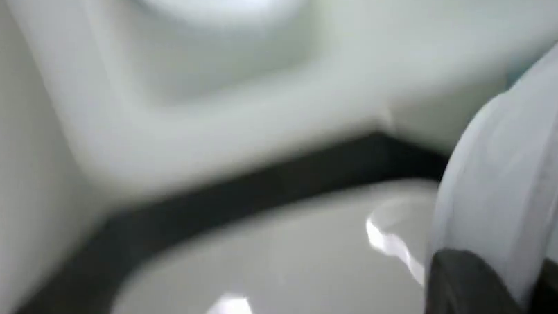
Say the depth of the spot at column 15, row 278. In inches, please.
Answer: 13.0 inches, roughly.
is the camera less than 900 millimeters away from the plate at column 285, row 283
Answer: yes
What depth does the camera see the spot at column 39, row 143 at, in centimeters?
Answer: The camera is 34.6 centimeters from the spot at column 39, row 143.
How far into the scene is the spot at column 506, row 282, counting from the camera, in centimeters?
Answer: Close to 9.9 centimeters.
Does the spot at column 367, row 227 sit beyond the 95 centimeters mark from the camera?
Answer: no
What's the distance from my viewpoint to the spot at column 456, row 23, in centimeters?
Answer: I'd say 44.1 centimeters.
